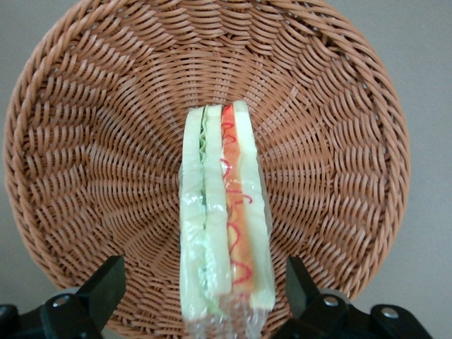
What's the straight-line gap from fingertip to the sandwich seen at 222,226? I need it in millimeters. Distance from the claw tips to the sandwich seen at 222,226 is estimated at 25 mm.
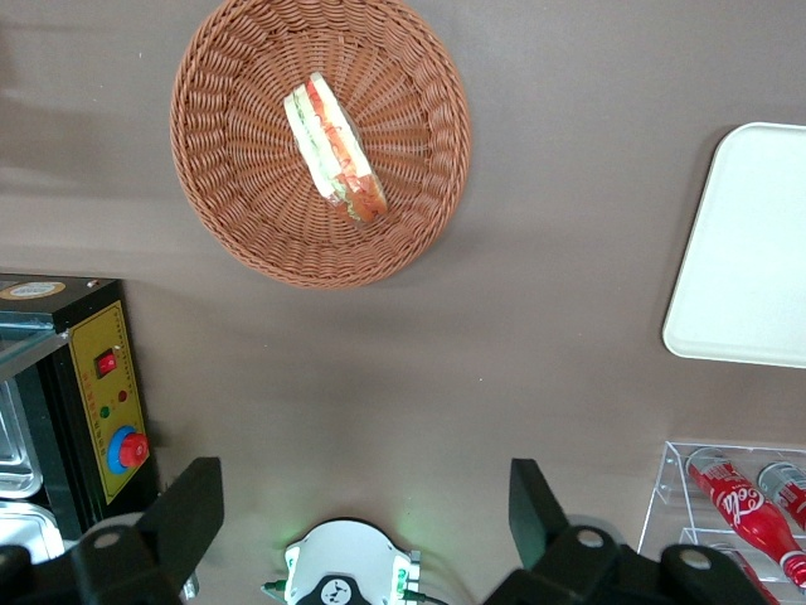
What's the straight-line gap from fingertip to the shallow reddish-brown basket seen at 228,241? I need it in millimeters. Distance from the claw tips to the shallow reddish-brown basket seen at 228,241 is estimated at 410 mm.
